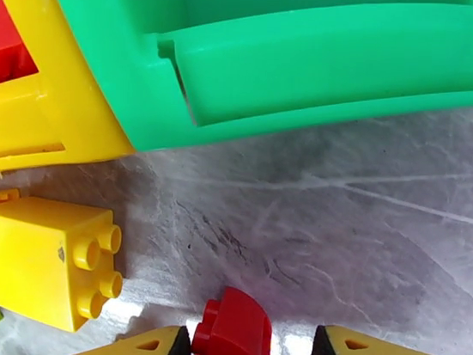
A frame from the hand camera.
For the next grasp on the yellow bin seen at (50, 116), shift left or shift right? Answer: left
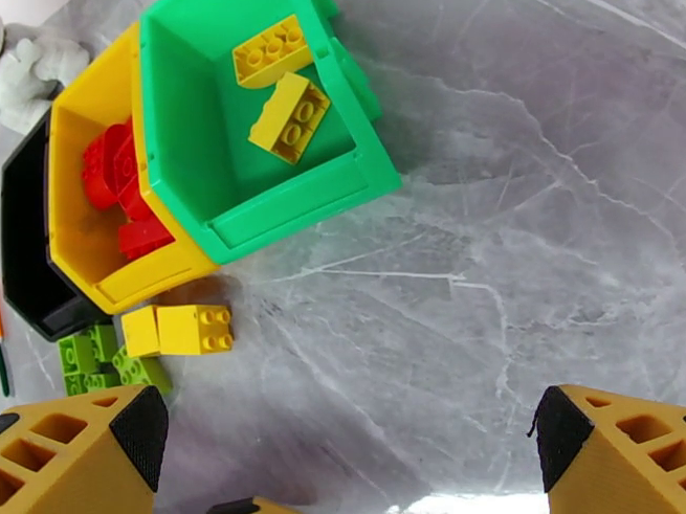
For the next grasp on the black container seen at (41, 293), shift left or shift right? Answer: left
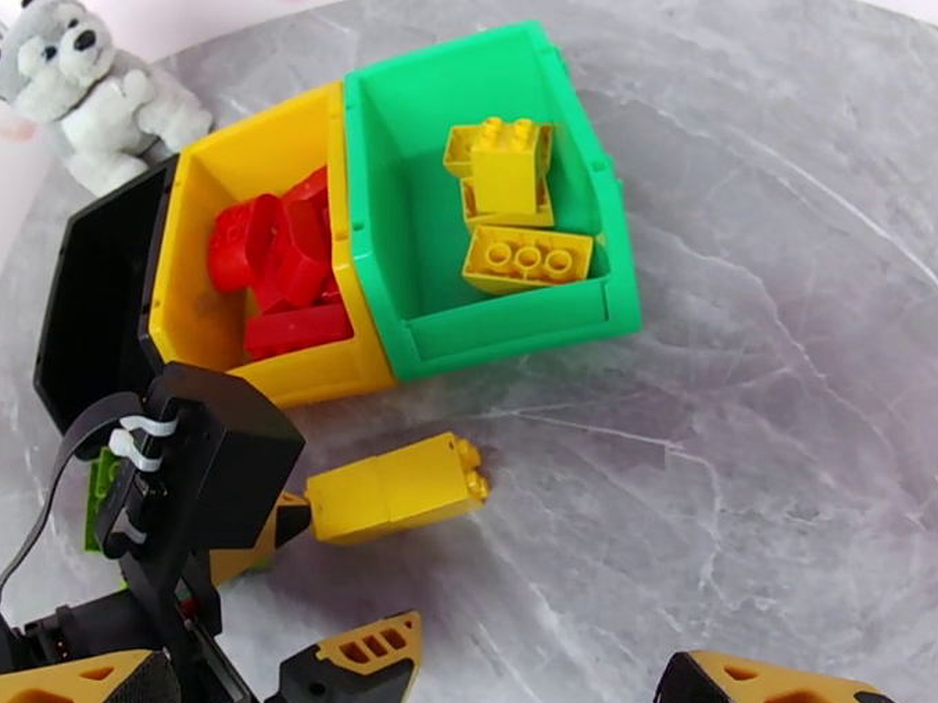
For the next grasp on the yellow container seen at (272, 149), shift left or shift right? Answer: left
